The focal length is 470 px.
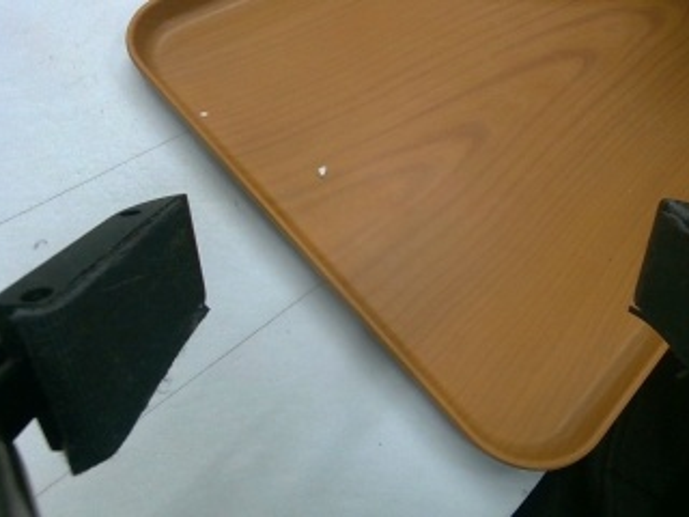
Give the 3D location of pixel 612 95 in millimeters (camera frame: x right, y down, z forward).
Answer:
(149, -91, 246)

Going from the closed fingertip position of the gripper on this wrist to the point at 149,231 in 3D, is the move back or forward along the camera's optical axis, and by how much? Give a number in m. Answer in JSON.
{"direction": "back", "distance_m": 0.029}

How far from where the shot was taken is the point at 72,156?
20.2 centimetres

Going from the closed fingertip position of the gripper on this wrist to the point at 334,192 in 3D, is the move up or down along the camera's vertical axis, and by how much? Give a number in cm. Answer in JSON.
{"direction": "up", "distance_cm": 2.4}

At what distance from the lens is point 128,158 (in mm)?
204

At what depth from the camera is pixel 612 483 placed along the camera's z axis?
0.168m

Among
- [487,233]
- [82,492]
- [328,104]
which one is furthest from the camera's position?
[328,104]

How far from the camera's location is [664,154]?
0.233m

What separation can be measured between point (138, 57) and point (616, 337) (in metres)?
0.240

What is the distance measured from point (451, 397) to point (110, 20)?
234 millimetres

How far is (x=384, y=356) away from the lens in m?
0.179

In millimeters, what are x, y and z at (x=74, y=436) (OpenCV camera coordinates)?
(-36, 24, 66)

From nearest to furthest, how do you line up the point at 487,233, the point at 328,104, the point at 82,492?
the point at 82,492
the point at 487,233
the point at 328,104

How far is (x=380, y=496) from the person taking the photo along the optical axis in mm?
159

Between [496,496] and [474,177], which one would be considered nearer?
[496,496]

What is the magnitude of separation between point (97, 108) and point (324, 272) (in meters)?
0.127

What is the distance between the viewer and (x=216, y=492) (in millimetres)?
156

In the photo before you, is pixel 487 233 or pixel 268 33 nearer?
pixel 487 233

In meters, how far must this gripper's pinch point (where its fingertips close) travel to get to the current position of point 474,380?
0.092

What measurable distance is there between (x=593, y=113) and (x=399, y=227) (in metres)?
0.133

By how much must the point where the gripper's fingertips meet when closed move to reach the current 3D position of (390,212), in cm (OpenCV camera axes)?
(0.6, -1.5, 9.5)

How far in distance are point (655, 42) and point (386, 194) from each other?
0.693ft

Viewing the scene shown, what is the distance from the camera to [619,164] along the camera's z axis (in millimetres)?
226

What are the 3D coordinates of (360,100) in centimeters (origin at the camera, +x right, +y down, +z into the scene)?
(0.8, -7.6, 22.6)

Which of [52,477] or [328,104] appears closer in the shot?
[52,477]

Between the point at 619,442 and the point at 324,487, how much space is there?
0.381 feet

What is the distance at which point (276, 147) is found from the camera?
0.210 meters
